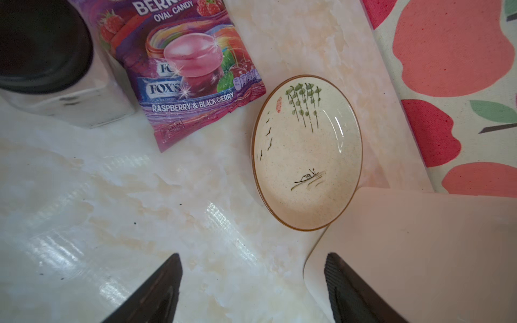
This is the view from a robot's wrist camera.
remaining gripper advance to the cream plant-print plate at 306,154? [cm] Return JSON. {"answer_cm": 16.2}
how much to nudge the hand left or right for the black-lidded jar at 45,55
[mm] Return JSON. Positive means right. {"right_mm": -77}
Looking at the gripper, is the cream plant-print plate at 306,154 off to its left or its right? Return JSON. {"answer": "right"}
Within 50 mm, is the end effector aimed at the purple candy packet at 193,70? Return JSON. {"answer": false}
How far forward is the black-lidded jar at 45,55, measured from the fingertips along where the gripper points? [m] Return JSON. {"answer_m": 0.012}
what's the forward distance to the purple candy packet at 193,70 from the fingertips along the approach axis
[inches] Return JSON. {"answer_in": 4.4}
